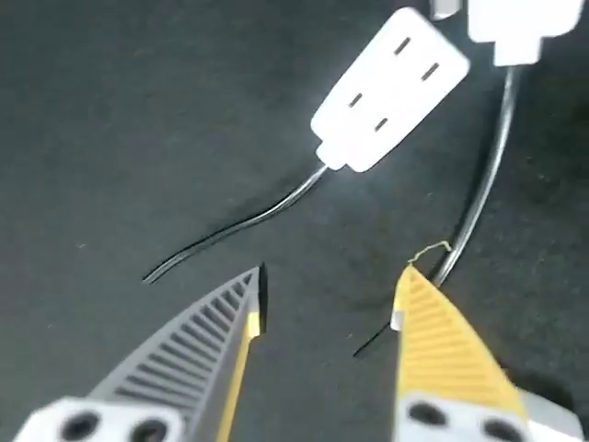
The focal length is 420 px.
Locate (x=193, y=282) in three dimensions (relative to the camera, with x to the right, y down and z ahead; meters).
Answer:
(-0.049, 0.036, 0.226)

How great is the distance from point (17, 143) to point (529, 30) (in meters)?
0.257

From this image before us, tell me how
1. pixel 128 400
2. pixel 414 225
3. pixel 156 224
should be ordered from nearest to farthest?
pixel 128 400 < pixel 414 225 < pixel 156 224

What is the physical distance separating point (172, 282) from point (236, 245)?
0.051m

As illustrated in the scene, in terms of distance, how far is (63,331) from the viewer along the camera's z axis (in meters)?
0.291

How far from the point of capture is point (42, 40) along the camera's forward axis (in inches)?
8.28

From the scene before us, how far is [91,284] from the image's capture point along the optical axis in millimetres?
261

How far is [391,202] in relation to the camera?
0.548 feet

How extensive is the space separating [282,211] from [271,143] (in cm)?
3.1

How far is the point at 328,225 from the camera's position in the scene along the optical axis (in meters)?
0.182

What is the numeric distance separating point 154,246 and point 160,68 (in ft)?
0.305

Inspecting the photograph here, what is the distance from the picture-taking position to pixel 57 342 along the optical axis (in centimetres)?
29.9

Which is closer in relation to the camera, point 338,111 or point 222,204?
point 338,111

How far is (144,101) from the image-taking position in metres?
0.198

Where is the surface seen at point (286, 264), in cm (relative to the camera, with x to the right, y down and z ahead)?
(0.1, 2.3, 19.8)

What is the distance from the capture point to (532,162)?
0.469ft

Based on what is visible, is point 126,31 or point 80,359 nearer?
point 126,31

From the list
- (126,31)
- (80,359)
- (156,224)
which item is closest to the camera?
(126,31)

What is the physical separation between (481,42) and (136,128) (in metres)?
0.154

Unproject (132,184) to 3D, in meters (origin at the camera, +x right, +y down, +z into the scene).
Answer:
(-0.079, -0.016, 0.219)

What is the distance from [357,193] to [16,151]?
20.4cm

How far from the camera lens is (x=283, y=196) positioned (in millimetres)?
186

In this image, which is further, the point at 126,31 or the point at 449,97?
the point at 126,31
